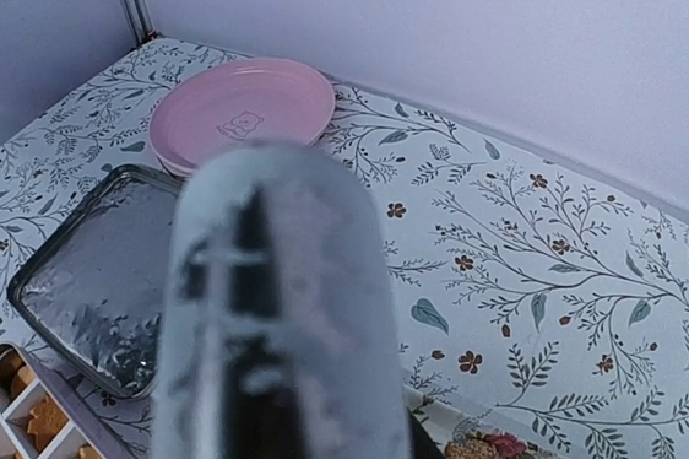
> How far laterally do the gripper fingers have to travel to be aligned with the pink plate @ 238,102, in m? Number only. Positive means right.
-0.070
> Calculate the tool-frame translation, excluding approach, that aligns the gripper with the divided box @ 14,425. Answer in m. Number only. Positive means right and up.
(-0.185, -0.133)
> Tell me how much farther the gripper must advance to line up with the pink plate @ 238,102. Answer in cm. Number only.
40.2
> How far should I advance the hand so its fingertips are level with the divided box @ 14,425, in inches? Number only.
2.0
